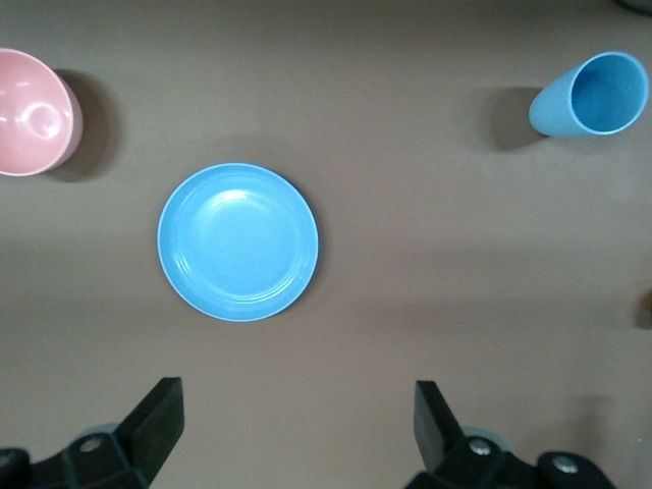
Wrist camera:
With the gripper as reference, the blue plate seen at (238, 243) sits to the left.
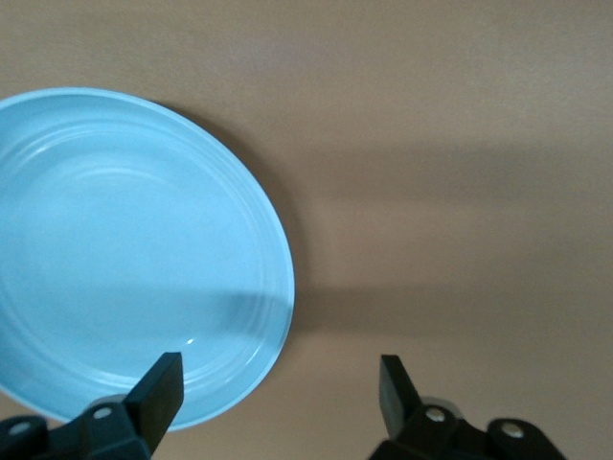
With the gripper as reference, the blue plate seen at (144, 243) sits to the left.
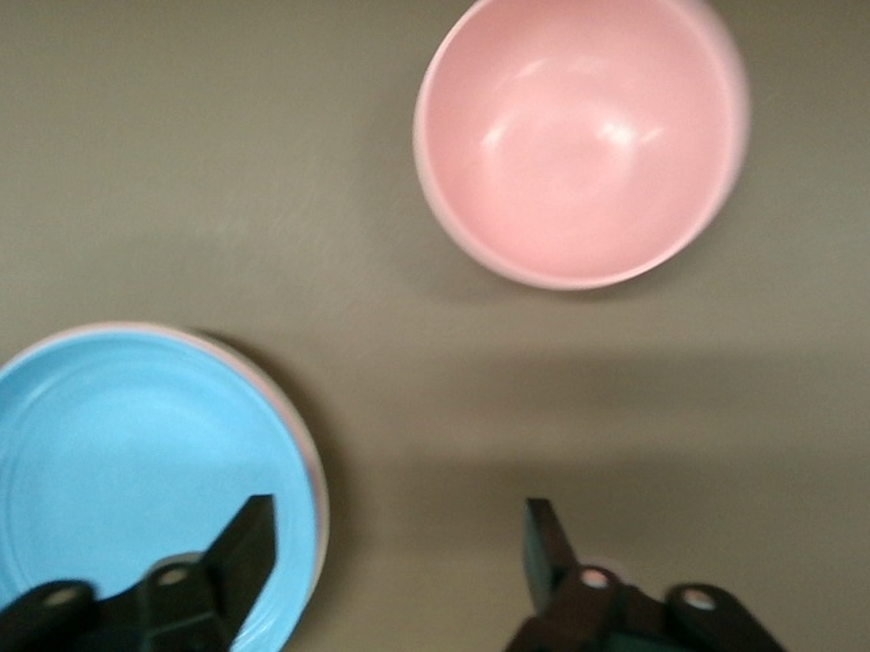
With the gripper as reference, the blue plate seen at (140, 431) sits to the left.
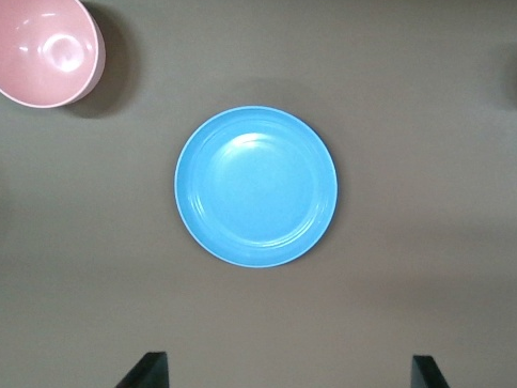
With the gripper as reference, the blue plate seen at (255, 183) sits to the left.
